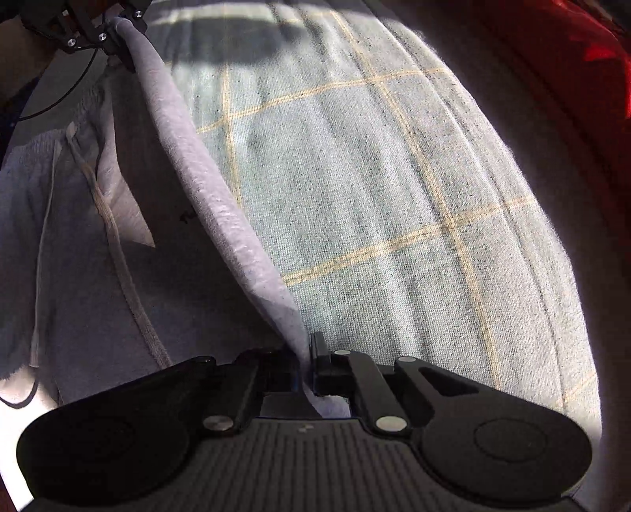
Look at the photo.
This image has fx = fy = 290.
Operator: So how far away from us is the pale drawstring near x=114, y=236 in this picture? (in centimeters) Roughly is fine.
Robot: Roughly 20 centimeters
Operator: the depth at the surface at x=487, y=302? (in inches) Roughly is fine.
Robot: Roughly 6 inches
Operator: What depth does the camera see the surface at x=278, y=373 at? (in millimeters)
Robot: Roughly 98 millimeters
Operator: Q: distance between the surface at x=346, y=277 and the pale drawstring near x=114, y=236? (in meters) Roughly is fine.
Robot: Roughly 0.18 meters
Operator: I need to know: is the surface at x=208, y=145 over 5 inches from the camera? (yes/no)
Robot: Yes
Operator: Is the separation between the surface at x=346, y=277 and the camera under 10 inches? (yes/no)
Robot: Yes
